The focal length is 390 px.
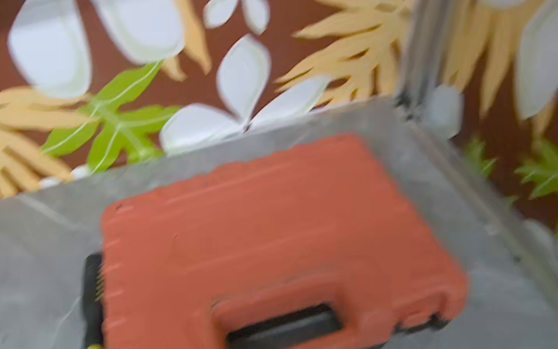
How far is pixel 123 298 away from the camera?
0.946 ft

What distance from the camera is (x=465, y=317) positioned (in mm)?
336

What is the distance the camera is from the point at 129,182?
470 mm

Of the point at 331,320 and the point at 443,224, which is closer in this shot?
the point at 331,320

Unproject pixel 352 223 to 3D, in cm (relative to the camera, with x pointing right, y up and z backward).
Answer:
(5.7, -3.9, -33.3)

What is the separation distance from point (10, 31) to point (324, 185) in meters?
0.355

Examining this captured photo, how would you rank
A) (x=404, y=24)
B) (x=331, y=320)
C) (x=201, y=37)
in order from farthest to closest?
(x=404, y=24) > (x=201, y=37) > (x=331, y=320)

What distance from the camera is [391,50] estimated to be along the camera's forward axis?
558mm

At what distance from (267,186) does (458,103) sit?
29.5 centimetres

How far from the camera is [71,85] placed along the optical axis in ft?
1.442

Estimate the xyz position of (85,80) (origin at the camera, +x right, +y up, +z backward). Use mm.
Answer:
(-228, 103, -442)

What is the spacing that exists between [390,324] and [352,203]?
100mm

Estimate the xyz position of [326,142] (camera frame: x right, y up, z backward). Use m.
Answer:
(0.041, 0.026, -0.404)

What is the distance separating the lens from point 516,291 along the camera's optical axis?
0.352 meters

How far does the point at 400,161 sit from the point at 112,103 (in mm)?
343

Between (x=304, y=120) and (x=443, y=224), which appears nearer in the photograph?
(x=443, y=224)

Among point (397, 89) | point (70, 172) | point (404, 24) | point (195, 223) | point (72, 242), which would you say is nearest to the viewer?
point (195, 223)

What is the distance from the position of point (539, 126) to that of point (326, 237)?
0.798ft

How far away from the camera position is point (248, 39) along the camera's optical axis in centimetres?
48.4

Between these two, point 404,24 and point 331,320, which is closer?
point 331,320

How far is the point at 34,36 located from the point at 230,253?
310 mm

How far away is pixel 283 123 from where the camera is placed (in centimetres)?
55.7

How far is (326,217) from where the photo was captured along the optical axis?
33.8 centimetres
